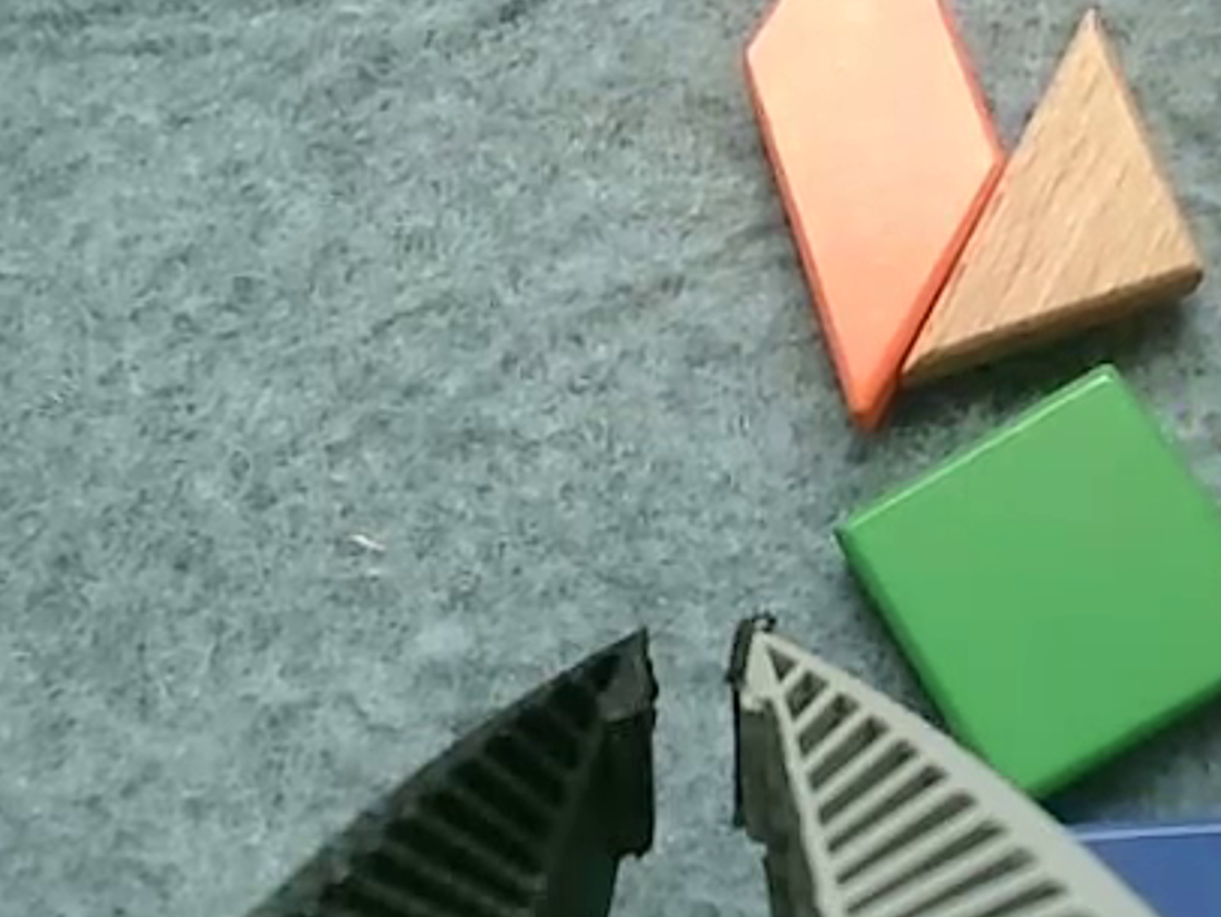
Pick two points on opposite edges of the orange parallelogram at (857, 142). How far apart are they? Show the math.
True span ≈ 2.5 cm
Edge pixels: (776, 168), (983, 104)
Span in pixels = √((983 − 776)² + (168 − 104)²) = 217 px
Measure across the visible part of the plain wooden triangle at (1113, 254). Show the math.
True span ≈ 2.4 cm
Edge pixels: (995, 193), (1187, 292)
Span in pixels = √((1187 − 995)² + (292 − 193)²) = 216 px
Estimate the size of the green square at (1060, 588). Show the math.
True span ≈ 3.5 cm
Edge pixels: (918, 673), (1210, 499)
Span in pixels = √((1210 − 918)² + (673 − 499)²) = 340 px
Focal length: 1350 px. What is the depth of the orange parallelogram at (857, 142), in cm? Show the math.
Depth = focal length × true span ÷ span in pixels = 1350 × 2.5 ÷ 217 = 15.6 cm
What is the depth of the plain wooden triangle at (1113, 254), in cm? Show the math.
Depth = focal length × true span ÷ span in pixels = 1350 × 2.4 ÷ 216 = 15.0 cm
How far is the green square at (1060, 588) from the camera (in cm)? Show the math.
Depth = focal length × true span ÷ span in pixels = 1350 × 3.5 ÷ 340 = 13.9 cm
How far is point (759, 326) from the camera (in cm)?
16.4
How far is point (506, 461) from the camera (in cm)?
16.6
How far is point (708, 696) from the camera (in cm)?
15.4
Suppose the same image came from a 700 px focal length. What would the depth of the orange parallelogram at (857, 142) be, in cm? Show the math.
Depth = focal length × true span ÷ span in pixels = 700 × 2.5 ÷ 217 = 8.1 cm
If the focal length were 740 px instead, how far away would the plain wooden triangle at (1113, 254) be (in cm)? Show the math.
Depth = focal length × true span ÷ span in pixels = 740 × 2.4 ÷ 216 = 8.2 cm
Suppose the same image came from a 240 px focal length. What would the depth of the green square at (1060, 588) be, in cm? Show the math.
Depth = focal length × true span ÷ span in pixels = 240 × 3.5 ÷ 340 = 2.5 cm
